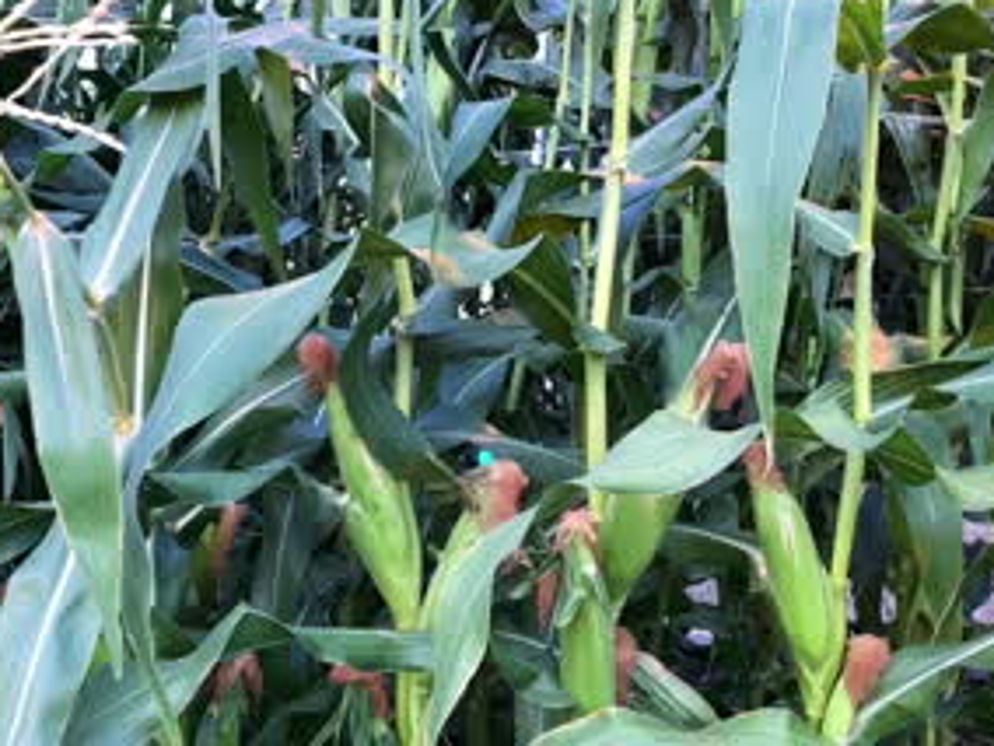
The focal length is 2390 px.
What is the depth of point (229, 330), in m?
2.059
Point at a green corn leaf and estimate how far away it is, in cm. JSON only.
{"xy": [71, 408], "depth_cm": 184.3}
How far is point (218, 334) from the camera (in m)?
2.056
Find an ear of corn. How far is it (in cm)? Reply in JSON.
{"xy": [376, 513], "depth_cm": 218.4}
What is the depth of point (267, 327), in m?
2.057
